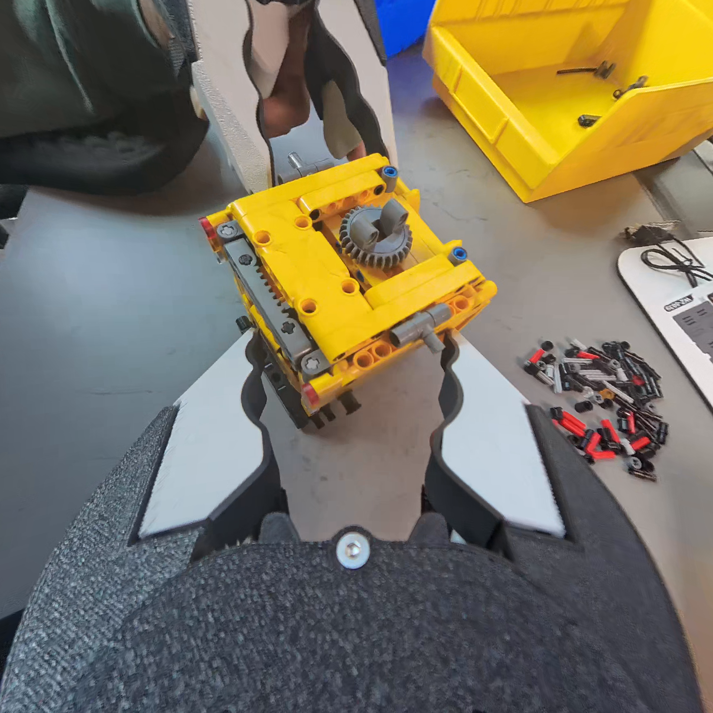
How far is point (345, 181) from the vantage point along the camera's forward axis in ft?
0.41

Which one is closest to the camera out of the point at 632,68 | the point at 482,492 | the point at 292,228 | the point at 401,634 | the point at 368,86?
the point at 401,634

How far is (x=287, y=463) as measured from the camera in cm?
17.7

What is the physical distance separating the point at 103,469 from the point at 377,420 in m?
0.16

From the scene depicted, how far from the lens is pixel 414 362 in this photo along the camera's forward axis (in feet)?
0.70

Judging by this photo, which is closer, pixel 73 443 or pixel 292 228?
pixel 292 228

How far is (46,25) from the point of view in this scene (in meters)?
0.19

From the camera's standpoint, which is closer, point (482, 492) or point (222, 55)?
point (482, 492)

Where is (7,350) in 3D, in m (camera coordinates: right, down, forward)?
(-0.212, -0.004, 0.182)

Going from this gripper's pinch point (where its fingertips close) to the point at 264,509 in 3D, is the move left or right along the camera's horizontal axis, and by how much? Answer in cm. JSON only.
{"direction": "left", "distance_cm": 2.2}

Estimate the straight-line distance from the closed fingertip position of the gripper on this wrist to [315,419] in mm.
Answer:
68

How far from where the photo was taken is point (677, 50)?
1.116ft

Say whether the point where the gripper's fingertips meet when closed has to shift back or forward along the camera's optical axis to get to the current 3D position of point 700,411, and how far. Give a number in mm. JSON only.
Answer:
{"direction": "forward", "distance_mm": 74}

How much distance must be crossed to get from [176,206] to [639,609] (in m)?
0.32

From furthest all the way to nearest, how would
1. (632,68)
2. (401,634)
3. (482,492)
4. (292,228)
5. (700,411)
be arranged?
(632,68) → (700,411) → (292,228) → (482,492) → (401,634)

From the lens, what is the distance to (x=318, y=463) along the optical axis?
7.06 inches

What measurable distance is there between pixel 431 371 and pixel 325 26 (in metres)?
0.20

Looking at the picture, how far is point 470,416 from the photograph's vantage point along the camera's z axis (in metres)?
0.08

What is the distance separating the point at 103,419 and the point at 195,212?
0.17m

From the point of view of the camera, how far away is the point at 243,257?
114mm

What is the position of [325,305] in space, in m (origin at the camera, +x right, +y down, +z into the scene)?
(-0.011, -0.017, 0.103)

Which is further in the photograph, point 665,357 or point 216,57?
point 665,357

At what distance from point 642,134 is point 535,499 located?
0.36 meters

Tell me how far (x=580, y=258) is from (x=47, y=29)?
429 millimetres

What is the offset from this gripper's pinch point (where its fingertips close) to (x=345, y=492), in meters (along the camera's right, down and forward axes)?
(-0.006, 0.094, 0.022)

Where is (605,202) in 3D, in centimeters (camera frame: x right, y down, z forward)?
(25.9, -16.0, 31.1)

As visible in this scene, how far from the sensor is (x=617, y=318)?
0.828 feet
